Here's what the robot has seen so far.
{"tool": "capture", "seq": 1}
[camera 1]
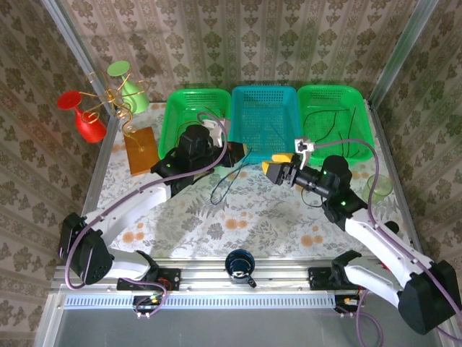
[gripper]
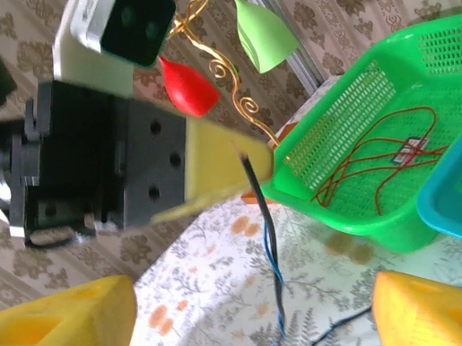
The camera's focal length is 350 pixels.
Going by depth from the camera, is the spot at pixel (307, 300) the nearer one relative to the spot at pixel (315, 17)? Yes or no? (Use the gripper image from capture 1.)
yes
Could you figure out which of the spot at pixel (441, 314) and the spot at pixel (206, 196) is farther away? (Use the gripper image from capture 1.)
the spot at pixel (206, 196)
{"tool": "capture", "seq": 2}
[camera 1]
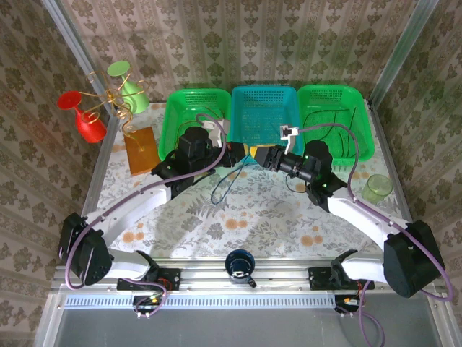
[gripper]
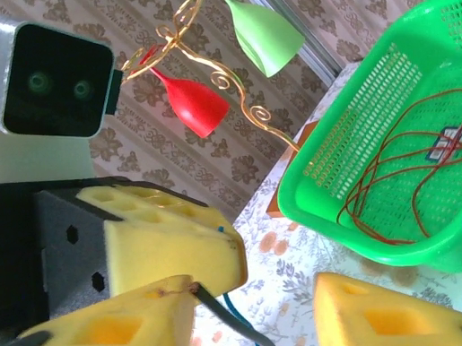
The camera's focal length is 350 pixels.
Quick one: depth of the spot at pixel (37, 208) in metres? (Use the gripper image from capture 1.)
0.152 meters
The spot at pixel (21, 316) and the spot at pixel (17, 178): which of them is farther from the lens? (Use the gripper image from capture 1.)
the spot at pixel (17, 178)
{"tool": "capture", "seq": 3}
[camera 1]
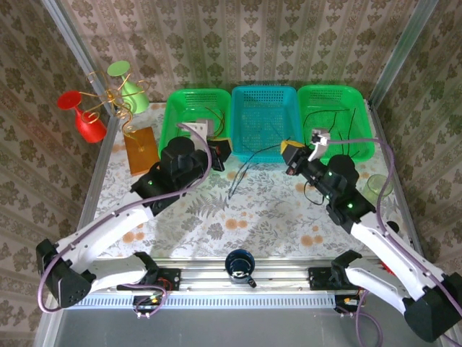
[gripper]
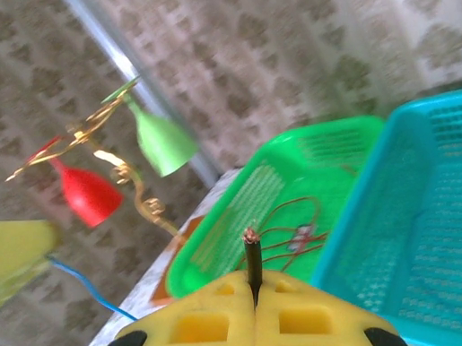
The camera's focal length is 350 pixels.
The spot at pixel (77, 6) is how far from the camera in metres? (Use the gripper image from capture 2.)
0.641 meters
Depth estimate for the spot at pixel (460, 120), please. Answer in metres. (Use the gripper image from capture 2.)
0.418 meters
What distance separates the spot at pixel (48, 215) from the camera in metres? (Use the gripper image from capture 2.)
0.122 meters
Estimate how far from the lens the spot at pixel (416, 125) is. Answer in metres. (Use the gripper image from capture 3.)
0.497 meters
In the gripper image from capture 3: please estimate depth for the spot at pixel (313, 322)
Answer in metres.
0.073 meters
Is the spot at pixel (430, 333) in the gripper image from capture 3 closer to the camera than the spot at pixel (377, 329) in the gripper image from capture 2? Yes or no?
no
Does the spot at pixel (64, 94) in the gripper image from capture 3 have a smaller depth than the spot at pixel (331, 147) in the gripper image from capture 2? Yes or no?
no
